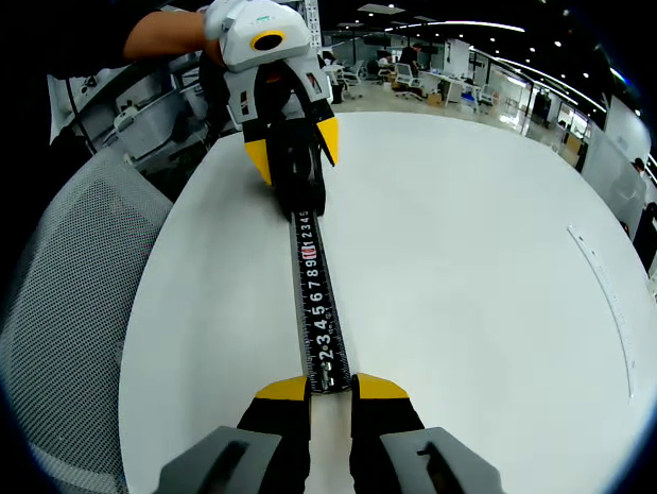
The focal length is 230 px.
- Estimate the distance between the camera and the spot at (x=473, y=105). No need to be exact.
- 2936 mm
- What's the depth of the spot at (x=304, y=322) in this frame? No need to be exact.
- 134 mm
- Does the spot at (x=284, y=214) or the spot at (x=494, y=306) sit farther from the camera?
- The spot at (x=284, y=214)
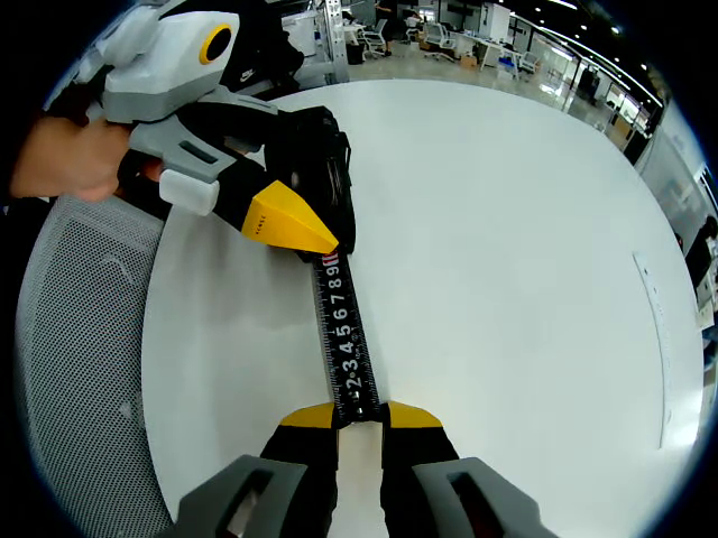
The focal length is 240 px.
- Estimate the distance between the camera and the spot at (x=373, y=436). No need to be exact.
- 118 mm
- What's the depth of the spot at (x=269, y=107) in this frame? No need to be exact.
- 140 mm
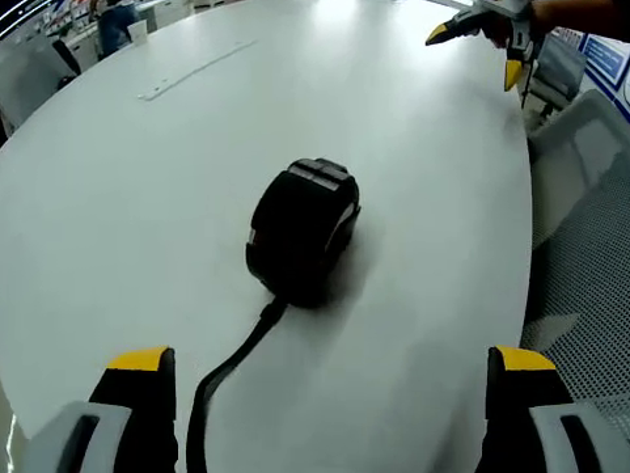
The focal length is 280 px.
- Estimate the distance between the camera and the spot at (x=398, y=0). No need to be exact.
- 1041 mm
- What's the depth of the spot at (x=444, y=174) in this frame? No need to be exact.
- 283 mm
